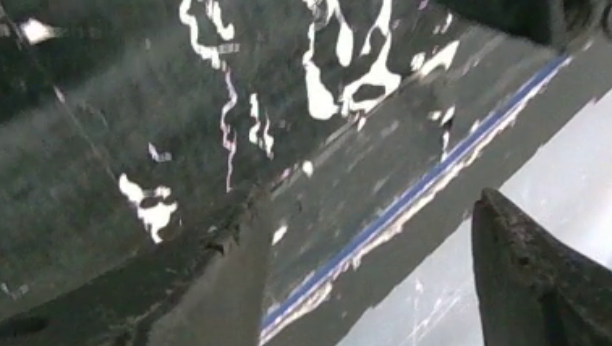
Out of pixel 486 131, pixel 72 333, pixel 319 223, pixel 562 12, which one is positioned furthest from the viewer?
pixel 486 131

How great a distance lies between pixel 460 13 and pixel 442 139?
4.89 inches

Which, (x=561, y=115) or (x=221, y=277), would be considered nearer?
(x=221, y=277)

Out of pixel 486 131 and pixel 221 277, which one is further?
pixel 486 131

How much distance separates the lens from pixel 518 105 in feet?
1.086

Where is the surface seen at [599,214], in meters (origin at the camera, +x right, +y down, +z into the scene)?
(0.226, 0.032, 0.523)

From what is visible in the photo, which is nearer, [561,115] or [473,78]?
[473,78]

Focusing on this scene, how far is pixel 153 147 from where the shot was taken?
0.657ft

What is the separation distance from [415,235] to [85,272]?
16.8 cm

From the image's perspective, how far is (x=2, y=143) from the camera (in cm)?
17.0

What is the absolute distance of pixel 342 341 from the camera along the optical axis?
1.132 feet

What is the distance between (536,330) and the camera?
8.2 cm

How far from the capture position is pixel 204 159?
0.705 feet

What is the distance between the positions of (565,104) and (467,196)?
0.264 ft

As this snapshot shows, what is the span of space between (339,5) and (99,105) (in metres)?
0.079

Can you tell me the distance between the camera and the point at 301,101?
22.9 centimetres

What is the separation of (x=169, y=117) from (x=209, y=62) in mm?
19

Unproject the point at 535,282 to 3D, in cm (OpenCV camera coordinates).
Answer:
(2.9, 1.4, 8.7)

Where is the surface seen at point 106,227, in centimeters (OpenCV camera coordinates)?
(-5.6, 1.5, 20.6)

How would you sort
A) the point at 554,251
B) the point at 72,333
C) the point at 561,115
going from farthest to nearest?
the point at 561,115 > the point at 554,251 > the point at 72,333

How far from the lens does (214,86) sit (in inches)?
7.93

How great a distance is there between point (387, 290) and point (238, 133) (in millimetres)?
157

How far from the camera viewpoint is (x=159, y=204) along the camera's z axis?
0.214 m
